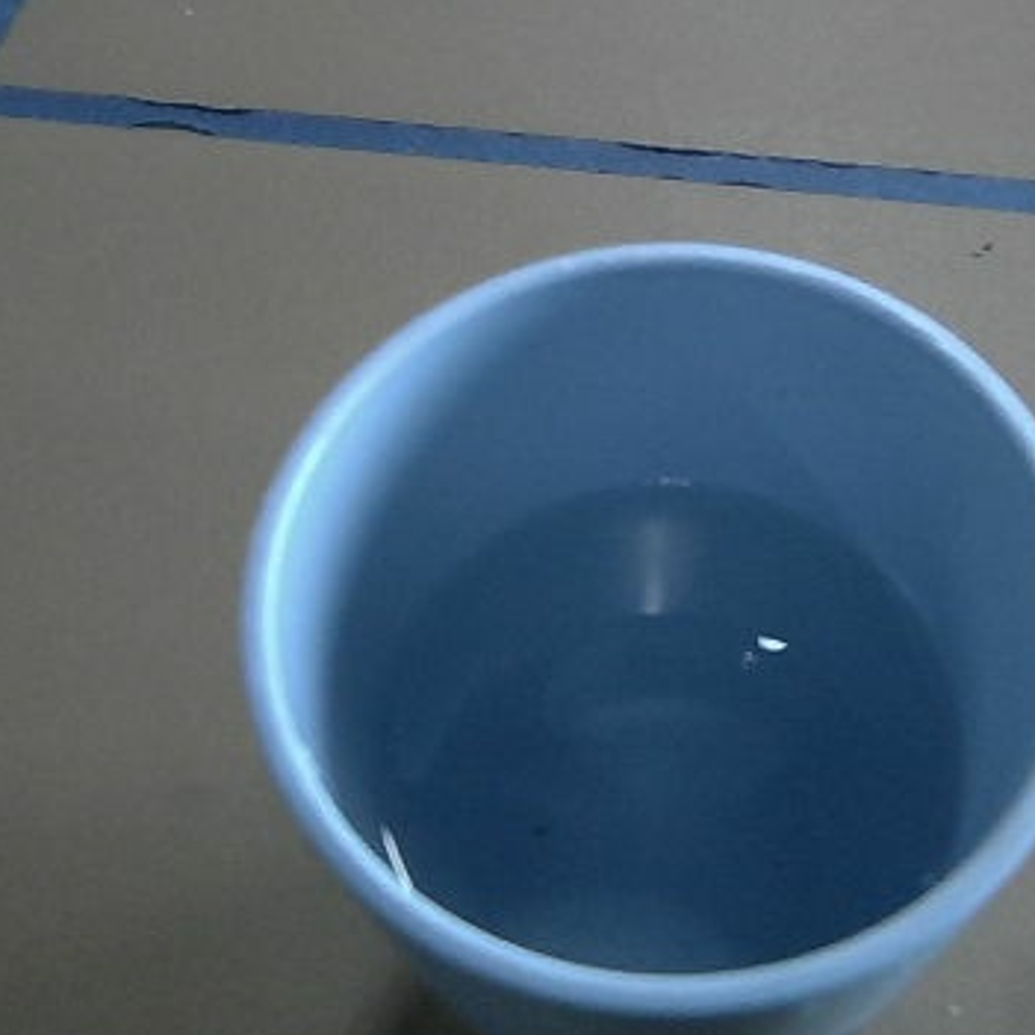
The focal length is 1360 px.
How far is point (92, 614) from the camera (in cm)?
23.7
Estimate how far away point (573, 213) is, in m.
0.297
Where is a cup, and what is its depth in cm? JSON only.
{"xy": [676, 597], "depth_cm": 19.7}
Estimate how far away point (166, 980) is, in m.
0.201
